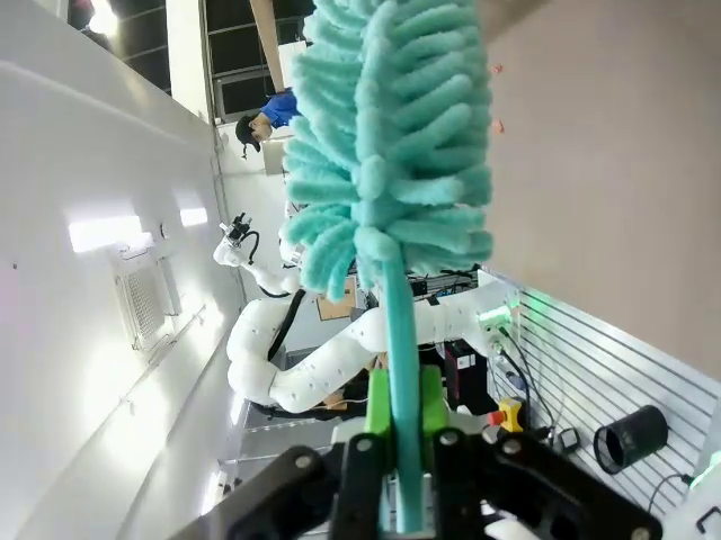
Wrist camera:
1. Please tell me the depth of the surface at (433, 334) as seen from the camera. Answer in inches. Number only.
36.8
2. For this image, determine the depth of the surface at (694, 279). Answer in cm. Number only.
27.3
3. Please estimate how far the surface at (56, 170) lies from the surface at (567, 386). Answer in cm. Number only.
266.2
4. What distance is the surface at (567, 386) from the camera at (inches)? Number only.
28.8
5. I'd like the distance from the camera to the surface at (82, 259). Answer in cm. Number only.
218.1
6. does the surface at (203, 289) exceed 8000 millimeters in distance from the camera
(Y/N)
N
